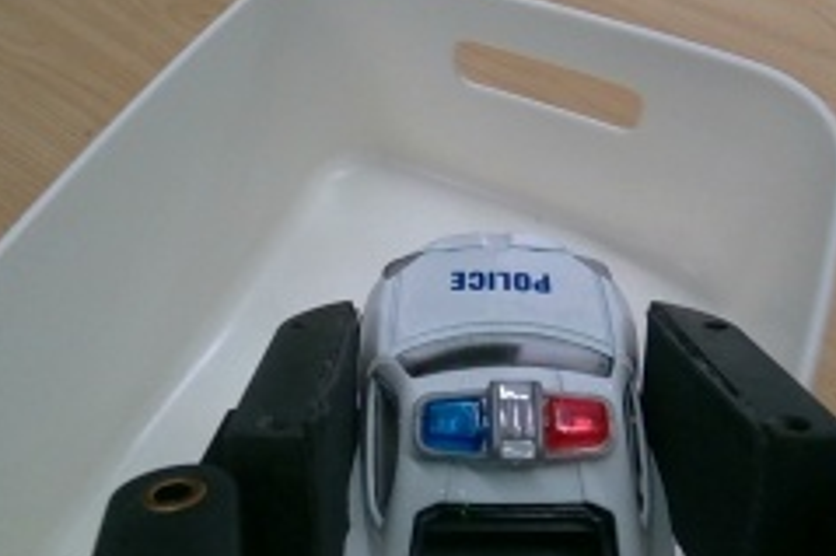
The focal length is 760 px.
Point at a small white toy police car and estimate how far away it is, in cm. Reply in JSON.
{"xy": [512, 540], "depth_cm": 8.6}
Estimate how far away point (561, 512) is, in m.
0.09
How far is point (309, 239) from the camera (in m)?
0.32
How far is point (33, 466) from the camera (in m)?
0.24
